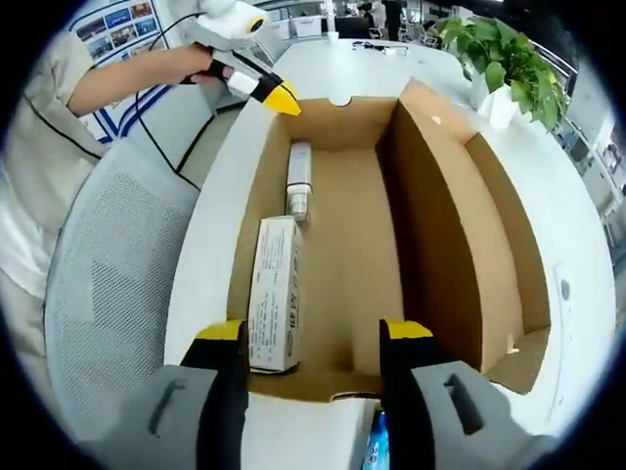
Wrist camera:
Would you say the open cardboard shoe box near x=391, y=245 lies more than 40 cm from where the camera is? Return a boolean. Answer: false
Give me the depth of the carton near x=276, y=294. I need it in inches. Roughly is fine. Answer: 5 in
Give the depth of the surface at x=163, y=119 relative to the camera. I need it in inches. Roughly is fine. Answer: 49 in
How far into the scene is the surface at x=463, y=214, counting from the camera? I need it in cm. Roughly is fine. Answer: 12 cm
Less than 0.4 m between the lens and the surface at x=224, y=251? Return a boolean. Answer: true
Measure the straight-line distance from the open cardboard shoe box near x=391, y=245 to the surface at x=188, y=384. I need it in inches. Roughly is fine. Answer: 8 in
